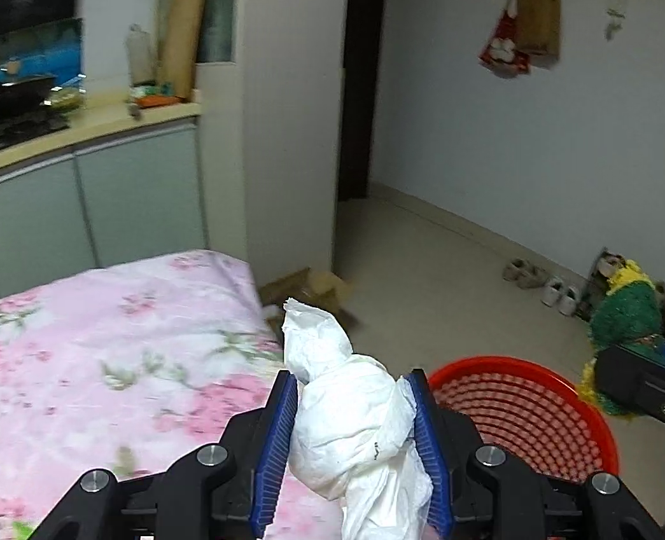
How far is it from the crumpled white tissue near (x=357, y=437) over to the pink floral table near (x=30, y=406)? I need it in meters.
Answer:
The distance separating the crumpled white tissue near (x=357, y=437) and the pink floral table near (x=30, y=406) is roughly 0.31 meters.
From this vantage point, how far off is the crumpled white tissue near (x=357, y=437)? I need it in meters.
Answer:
Measured from the camera, the crumpled white tissue near (x=357, y=437) is 0.10 meters away.
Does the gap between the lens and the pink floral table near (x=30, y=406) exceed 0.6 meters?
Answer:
no
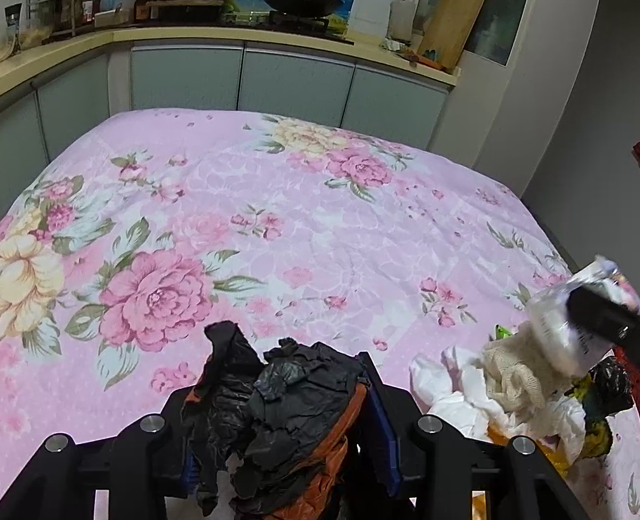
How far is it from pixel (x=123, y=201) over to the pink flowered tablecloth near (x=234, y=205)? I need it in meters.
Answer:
The distance separating pixel (x=123, y=201) and the pink flowered tablecloth near (x=234, y=205) is roughly 0.10 meters.
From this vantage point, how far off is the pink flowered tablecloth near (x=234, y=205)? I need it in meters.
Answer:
Measured from the camera, the pink flowered tablecloth near (x=234, y=205) is 0.27 meters away.
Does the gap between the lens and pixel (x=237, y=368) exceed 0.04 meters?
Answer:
yes
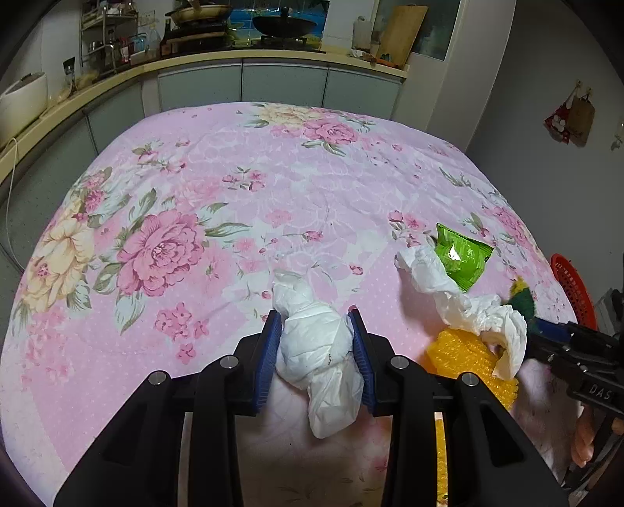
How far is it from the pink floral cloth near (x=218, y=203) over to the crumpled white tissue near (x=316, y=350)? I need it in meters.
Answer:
The distance separating the pink floral cloth near (x=218, y=203) and the crumpled white tissue near (x=316, y=350) is roughly 0.15 meters.
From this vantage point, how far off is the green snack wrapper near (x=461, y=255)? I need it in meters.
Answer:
Measured from the camera, the green snack wrapper near (x=461, y=255) is 0.16 meters away.
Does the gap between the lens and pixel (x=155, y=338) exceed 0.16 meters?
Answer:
no
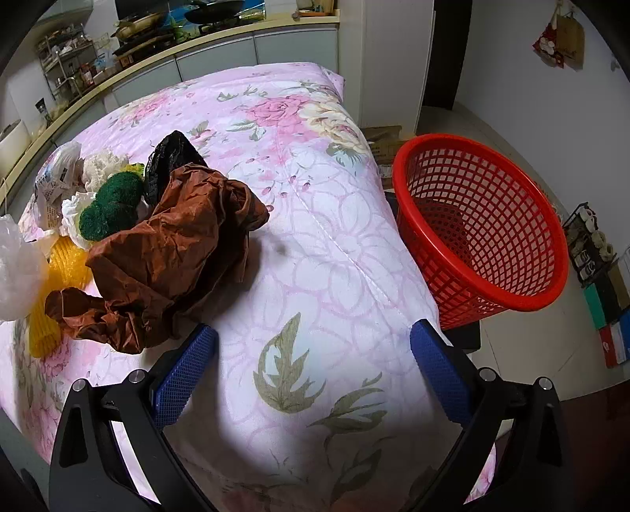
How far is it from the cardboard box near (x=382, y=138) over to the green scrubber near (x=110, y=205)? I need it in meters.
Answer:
The distance separating the cardboard box near (x=382, y=138) and the green scrubber near (x=110, y=205) is roughly 1.10 meters.
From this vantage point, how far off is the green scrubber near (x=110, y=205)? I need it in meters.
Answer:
Measured from the camera, the green scrubber near (x=110, y=205) is 0.11 meters away.
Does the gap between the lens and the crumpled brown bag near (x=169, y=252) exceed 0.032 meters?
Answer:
yes
